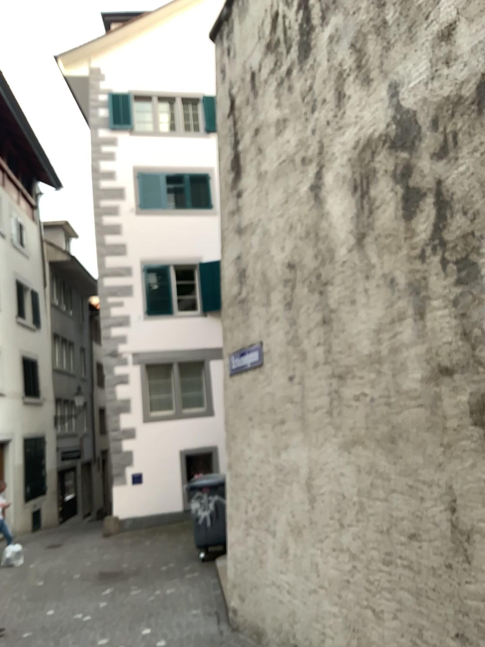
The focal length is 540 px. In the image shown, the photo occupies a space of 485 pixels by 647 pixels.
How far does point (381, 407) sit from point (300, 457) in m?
1.18

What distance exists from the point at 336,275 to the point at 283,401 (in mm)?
1337

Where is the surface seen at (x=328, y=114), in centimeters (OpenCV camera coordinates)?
(65, -158, 414)

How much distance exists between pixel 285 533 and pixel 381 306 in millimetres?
2244

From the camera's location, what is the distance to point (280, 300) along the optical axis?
488 centimetres

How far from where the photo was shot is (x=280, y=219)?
495cm

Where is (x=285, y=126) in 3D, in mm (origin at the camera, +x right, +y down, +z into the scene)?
(382, -1776, 4953)

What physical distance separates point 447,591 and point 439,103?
2.60 metres

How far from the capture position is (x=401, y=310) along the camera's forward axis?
3.25 m

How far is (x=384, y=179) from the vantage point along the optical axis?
11.3 feet

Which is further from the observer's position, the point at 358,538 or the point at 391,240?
the point at 358,538

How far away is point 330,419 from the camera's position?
3.97 metres

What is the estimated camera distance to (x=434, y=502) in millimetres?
2949

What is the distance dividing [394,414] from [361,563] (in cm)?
105

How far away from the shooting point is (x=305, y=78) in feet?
15.1

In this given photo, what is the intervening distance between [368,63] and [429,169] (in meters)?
1.09

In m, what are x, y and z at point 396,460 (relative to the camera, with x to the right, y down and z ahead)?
(0.92, 0.83, 3.26)

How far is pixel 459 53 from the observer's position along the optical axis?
112 inches

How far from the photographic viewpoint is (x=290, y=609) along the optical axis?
4.40 meters
